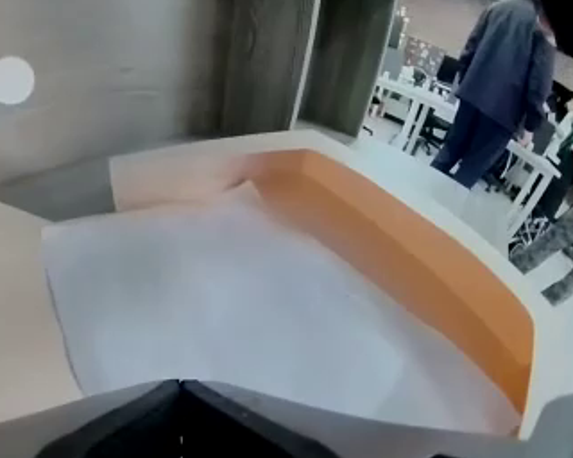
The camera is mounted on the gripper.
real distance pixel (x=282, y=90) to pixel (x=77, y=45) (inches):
10
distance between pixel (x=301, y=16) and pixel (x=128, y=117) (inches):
10
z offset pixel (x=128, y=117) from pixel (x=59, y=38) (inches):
4
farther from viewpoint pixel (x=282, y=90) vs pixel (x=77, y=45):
pixel (x=282, y=90)
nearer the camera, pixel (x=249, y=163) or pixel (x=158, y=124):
pixel (x=249, y=163)
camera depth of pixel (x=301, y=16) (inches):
12
